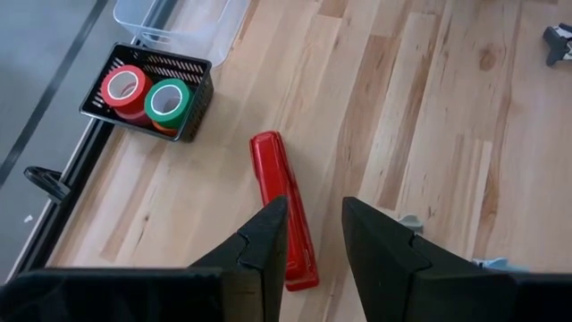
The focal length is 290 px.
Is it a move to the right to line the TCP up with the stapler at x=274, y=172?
no
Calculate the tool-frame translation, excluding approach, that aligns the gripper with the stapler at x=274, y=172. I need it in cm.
2.5 cm to the left, 6.2 cm down
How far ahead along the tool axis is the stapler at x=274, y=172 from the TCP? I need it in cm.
19.9 cm
